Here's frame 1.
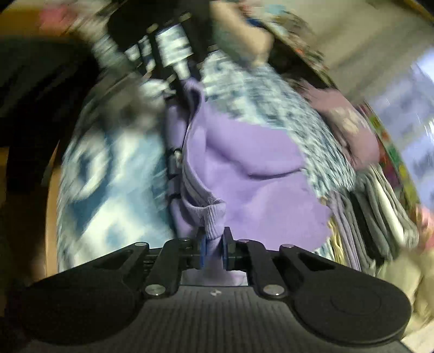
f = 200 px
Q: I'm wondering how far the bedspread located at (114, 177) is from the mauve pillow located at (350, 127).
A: 131.0 cm.
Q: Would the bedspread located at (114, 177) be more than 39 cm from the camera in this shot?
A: Nope.
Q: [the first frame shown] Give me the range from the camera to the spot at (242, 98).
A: 48.6 cm.
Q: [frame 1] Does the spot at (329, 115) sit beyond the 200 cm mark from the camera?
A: Nope.
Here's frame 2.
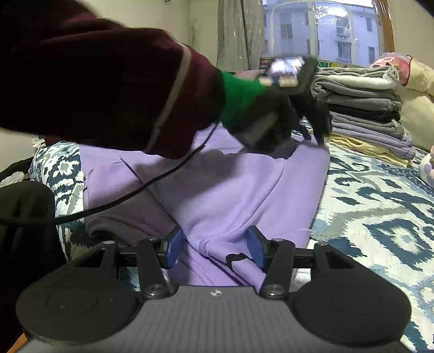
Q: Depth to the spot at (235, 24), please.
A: 153.6 cm.
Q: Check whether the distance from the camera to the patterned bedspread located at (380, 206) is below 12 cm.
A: Nope.
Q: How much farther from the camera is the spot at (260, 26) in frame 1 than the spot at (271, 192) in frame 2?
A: 99.6 cm.
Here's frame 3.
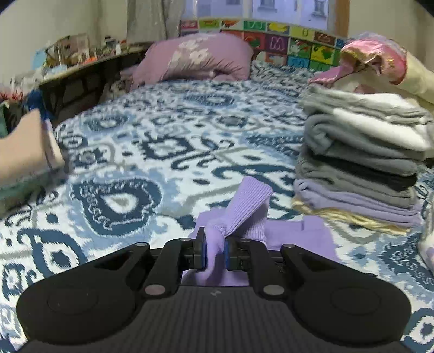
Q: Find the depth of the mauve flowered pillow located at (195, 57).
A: 87.4 cm.
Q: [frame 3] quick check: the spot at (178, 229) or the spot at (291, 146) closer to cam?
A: The spot at (178, 229).
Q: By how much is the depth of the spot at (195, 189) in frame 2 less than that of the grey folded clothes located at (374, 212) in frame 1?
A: 17.4 cm.
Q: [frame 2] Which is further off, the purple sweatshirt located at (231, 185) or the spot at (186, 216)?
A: The purple sweatshirt located at (231, 185).
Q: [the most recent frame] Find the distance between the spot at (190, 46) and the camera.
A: 88.8 cm.
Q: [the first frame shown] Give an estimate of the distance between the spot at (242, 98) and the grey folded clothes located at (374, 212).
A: 43.8 cm.
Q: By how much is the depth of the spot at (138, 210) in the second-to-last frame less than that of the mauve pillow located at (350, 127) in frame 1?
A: 84.8 cm.
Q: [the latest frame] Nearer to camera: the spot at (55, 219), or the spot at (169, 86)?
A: The spot at (55, 219).
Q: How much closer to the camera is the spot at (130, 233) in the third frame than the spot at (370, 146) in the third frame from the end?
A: 79.2 cm.
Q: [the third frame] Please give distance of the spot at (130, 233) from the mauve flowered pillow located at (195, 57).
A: 92.7 cm.
